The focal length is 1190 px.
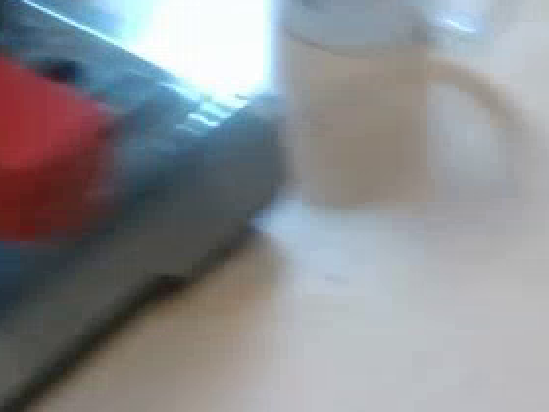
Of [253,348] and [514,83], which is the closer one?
[253,348]

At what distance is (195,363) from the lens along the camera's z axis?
0.402 meters

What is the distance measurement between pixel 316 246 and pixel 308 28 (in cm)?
15.6

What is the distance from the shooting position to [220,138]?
16.58 inches

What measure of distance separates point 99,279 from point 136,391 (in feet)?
0.130

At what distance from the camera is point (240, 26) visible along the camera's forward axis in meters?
0.571

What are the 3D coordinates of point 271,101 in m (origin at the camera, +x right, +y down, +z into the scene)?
(-0.001, -0.038, 0.444)

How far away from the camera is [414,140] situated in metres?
0.511

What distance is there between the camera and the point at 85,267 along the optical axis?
373mm

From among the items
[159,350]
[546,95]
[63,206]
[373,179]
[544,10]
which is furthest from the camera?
[544,10]

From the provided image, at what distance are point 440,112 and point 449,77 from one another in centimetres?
3.0

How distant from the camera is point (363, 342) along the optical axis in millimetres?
414

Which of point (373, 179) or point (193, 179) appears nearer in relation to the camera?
point (193, 179)

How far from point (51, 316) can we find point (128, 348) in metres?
0.045

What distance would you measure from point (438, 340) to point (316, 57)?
0.603 ft

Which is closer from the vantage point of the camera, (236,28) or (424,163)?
(424,163)

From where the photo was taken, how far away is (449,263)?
45.0cm

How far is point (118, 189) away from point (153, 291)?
5.5 centimetres

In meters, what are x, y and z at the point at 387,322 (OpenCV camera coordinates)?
(0.040, 0.042, 0.423)

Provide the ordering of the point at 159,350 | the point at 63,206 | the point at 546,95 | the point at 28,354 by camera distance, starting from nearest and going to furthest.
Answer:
the point at 63,206, the point at 28,354, the point at 159,350, the point at 546,95

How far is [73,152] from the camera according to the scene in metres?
0.183

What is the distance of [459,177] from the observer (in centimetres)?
49.3

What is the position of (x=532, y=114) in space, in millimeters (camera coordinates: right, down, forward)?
(116, -41, 532)
